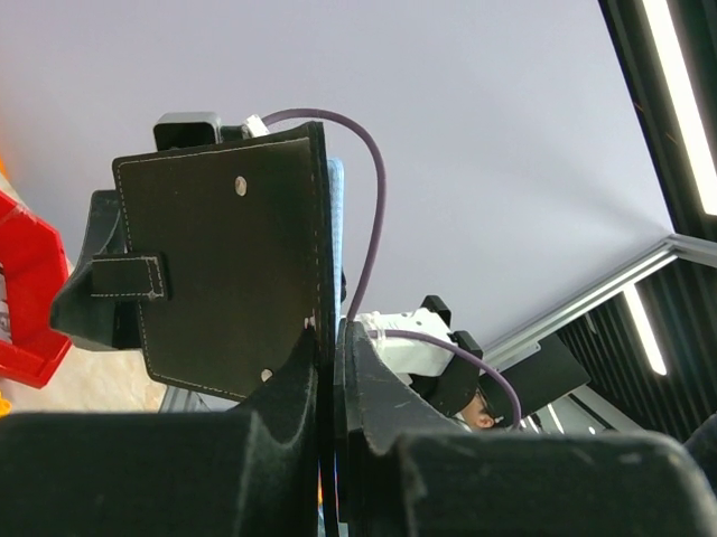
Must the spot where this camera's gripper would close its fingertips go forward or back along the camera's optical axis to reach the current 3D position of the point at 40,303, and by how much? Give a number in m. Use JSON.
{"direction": "forward", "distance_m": 0.340}

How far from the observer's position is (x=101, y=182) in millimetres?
733

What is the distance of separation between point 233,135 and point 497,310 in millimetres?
716

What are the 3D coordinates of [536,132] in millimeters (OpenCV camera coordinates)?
(299, -230, 831)

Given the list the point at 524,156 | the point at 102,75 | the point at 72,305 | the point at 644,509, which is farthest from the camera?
the point at 524,156

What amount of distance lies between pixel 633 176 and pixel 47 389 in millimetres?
962

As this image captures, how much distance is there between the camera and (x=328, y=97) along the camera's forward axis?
0.755 m

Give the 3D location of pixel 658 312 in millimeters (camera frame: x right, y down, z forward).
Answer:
(1911, 283, 3161)

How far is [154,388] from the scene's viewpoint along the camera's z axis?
2.370ft

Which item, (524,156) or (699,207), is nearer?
(524,156)

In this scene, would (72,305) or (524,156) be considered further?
(524,156)

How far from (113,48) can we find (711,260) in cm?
101.9

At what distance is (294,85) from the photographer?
0.742m

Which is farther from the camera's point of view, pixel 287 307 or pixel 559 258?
pixel 559 258

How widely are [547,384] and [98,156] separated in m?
0.924

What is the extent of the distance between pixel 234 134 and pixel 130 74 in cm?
48.2

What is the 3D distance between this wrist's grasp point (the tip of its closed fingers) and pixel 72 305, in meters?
0.147

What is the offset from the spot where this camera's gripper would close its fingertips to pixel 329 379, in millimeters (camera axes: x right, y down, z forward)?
(1, 3, -51)

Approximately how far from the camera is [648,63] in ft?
7.046

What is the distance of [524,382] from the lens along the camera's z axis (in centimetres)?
100.3

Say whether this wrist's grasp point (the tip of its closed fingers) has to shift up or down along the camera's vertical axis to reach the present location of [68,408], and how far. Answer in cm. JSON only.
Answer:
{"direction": "down", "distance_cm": 13.6}

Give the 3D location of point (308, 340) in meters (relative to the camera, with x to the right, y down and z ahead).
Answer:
(-0.013, 0.018, 0.124)

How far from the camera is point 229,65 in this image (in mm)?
717

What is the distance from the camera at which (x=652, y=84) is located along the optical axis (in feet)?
7.172

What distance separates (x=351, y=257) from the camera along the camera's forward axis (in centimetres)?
83.6

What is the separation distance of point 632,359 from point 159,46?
3924 millimetres

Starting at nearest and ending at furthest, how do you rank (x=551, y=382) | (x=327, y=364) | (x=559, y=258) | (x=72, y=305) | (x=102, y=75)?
(x=327, y=364) < (x=72, y=305) < (x=102, y=75) < (x=559, y=258) < (x=551, y=382)
